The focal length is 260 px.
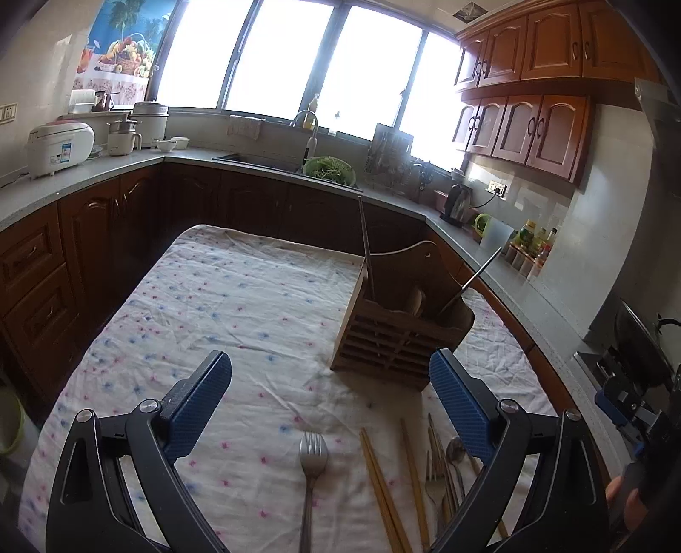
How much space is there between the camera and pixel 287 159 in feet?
5.258

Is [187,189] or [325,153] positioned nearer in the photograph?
[187,189]

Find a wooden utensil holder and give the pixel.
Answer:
[400,336]

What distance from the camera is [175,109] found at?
1462 millimetres

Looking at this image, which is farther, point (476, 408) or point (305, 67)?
point (305, 67)

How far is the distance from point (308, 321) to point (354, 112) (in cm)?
178.6

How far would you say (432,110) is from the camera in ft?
5.286

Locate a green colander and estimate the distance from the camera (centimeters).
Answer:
[330,170], 142.2 centimeters

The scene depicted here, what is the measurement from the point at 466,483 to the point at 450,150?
84.79 inches

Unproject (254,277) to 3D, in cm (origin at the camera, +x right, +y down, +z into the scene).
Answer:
(-13.3, -0.4, 47.0)

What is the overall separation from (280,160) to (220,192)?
1.899 ft

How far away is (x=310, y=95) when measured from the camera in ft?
5.089

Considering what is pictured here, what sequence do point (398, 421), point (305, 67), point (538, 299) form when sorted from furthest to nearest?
point (305, 67), point (538, 299), point (398, 421)

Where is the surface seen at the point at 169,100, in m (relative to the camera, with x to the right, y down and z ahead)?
(-1.279, -1.445, 1.463)

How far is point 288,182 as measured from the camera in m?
1.189

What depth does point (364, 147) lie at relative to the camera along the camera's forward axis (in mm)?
1596

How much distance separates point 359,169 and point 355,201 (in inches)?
21.44

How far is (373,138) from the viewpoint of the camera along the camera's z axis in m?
1.448

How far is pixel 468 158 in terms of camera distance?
5.792 ft

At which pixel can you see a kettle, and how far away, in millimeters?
(458,200), 1291 millimeters

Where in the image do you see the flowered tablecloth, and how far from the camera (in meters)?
[238,306], 0.388 meters

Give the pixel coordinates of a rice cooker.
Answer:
[60, 147]

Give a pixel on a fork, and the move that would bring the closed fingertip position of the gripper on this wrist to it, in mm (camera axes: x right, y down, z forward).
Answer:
(313, 468), offset (-13, 144, 71)
